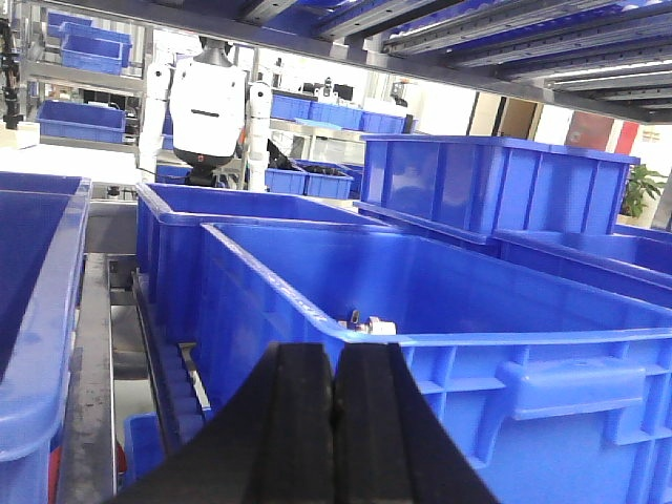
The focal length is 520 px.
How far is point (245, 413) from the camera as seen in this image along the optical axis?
89 millimetres

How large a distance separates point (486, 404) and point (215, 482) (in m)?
0.266

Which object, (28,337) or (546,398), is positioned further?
(546,398)

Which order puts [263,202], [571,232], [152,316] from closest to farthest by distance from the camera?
[152,316] < [571,232] < [263,202]

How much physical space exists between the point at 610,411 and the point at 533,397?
0.087 metres

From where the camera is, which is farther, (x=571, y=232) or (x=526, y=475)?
(x=571, y=232)

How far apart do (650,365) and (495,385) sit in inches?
5.27

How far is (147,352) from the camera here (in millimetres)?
601

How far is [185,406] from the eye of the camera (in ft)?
1.572

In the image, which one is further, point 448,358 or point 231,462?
point 448,358

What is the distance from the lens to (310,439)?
0.082 metres

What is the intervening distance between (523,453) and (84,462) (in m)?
0.288

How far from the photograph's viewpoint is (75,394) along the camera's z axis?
1.370ft

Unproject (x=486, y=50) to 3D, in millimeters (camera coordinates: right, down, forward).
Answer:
(345, -379, 1072)

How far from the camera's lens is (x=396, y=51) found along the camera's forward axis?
1.122m

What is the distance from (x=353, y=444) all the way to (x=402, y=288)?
71.6cm

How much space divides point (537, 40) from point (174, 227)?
2.468 feet

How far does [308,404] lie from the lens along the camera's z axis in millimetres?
92

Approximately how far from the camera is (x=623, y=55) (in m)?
0.936

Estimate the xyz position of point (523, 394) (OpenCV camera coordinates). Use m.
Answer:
(0.115, 0.096, 0.291)

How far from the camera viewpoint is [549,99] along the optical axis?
1.250 m

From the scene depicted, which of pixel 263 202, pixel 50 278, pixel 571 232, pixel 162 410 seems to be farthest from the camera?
pixel 263 202

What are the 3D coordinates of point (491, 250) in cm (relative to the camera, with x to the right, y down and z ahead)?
(24.8, 3.2, 74.6)
